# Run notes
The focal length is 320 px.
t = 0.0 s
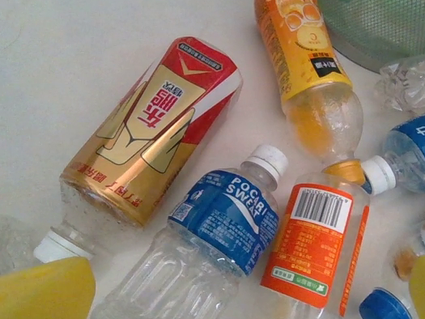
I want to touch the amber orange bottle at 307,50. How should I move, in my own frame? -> right: 4.8 centimetres; up: 3.5 centimetres; forward: 21.0 centimetres
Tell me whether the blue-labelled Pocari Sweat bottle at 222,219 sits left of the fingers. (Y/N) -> Y
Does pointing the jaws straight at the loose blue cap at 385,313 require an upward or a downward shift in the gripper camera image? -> down
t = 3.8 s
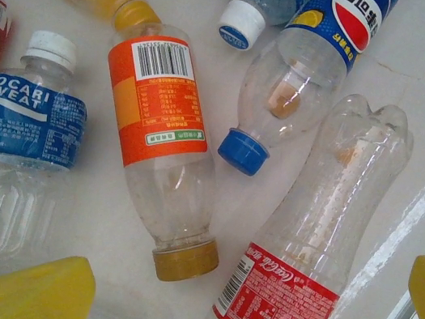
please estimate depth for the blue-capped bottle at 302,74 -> 20.6 centimetres
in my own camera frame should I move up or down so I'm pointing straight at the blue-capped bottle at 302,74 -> up
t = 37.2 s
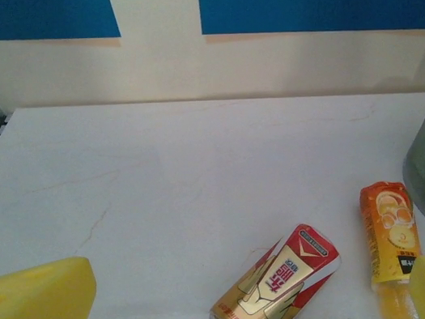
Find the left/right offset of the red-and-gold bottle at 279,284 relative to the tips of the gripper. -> right: 2.9 centimetres
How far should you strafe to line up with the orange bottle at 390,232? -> right: 15.9 centimetres
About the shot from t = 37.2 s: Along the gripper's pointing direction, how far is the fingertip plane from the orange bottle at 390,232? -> 21.8 centimetres
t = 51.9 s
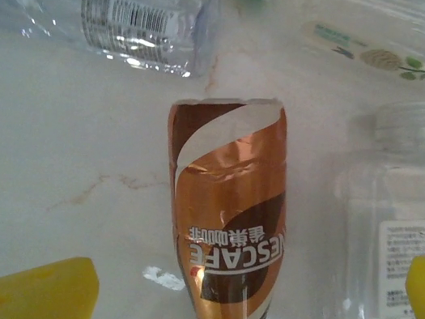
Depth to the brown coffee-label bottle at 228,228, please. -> 13.5 centimetres
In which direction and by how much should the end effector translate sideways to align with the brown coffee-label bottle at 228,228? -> left: 0.9 centimetres
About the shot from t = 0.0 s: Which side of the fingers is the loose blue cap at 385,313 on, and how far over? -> right: 9.0 centimetres
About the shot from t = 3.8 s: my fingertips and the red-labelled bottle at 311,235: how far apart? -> 9.3 centimetres
